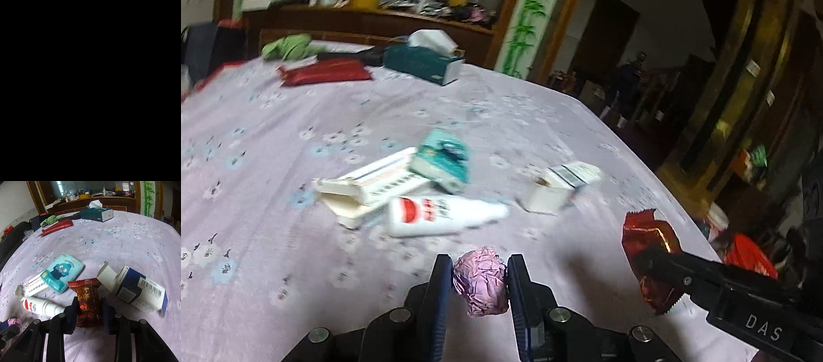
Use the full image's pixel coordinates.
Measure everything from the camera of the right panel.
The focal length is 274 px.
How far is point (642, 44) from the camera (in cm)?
388.3
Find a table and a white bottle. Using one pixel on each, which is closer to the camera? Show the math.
Table: pixel (260, 144), depth ~ 22.0 cm
White bottle: pixel (438, 214), depth ~ 19.5 cm
Depths: 19.5 < 22.0
Closer to the camera: white bottle
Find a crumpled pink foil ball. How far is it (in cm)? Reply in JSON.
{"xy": [481, 280], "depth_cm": 10.6}
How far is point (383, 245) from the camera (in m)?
0.187
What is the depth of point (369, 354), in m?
0.059
